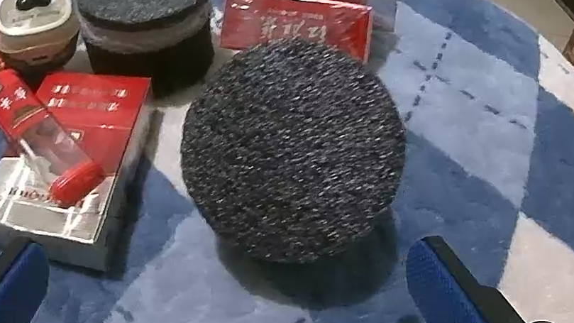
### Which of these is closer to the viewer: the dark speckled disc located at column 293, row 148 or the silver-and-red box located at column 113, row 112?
the dark speckled disc

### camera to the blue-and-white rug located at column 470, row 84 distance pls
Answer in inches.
approx. 9.3 inches

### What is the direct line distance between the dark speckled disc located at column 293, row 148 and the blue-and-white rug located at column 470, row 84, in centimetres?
approx. 16.4 centimetres

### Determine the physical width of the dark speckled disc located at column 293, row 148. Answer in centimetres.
approx. 7.3 centimetres

